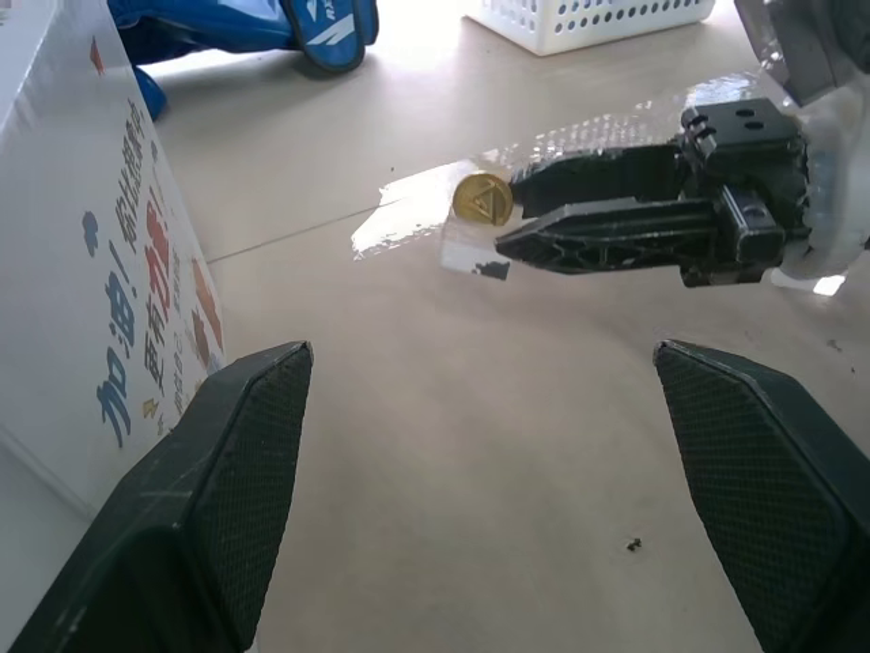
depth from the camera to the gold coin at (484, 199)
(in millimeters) roughly 224mm
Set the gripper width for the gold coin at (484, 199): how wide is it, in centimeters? roughly 2.5cm
